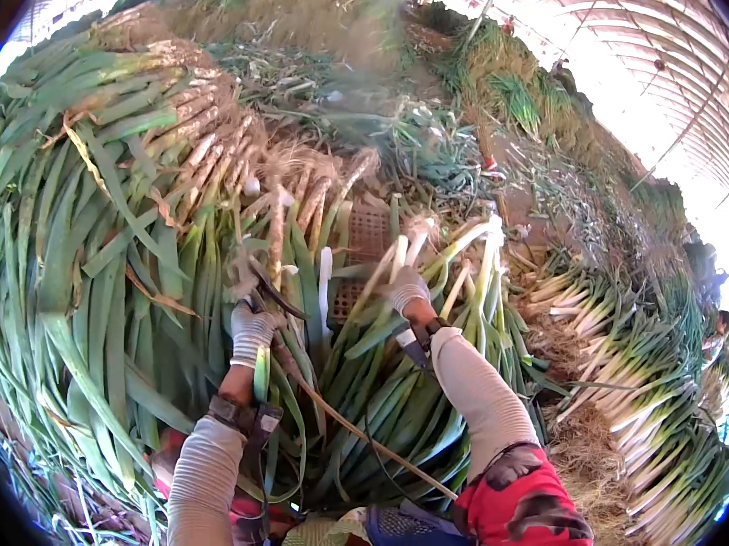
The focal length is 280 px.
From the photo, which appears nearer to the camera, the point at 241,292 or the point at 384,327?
the point at 241,292

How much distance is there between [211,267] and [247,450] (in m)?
0.303

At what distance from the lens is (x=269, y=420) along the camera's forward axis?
31.4 centimetres

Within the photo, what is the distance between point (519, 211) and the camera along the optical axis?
1517 mm

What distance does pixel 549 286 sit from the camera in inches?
42.16

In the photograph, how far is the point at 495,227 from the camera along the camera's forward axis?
800mm

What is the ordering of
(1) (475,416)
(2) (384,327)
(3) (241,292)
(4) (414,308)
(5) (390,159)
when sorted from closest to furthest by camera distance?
(1) (475,416) < (3) (241,292) < (4) (414,308) < (2) (384,327) < (5) (390,159)

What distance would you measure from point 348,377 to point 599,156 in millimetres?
3844

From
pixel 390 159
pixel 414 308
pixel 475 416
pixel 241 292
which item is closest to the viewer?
pixel 475 416

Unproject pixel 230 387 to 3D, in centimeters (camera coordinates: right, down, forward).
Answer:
(-16.7, 14.2, 29.8)

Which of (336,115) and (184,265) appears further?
(336,115)

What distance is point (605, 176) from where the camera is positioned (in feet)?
7.329

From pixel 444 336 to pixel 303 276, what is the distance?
0.306m

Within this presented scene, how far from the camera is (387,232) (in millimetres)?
761

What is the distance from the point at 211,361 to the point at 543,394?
2.948 feet

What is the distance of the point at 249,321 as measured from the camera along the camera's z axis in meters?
0.344

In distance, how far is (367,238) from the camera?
733 millimetres

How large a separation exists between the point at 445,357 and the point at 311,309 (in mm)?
286

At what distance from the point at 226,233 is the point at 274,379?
28.8cm

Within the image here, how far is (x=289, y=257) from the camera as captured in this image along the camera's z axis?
1.826 feet

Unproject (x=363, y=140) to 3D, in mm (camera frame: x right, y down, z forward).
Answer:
(-11, -643, 1254)

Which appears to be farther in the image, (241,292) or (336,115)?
(336,115)

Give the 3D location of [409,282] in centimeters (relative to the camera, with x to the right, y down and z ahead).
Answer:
(8.3, 1.9, 51.8)
